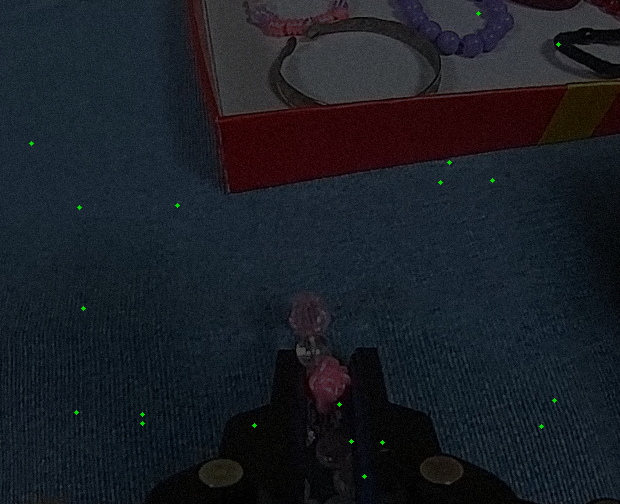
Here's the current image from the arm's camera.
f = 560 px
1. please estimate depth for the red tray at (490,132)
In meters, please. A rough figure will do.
0.18
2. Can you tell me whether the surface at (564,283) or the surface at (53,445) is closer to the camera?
surface at (53,445)
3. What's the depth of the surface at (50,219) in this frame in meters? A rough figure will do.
0.17
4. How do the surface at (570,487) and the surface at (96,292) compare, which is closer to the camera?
surface at (570,487)
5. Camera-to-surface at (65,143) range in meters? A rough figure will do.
0.19
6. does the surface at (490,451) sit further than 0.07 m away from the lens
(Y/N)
Y
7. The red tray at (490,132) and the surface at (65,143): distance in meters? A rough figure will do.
0.15
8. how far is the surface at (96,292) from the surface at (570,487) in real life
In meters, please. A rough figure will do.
0.14
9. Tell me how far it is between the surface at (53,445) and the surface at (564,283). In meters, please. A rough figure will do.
0.15
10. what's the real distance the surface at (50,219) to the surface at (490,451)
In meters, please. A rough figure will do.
0.15
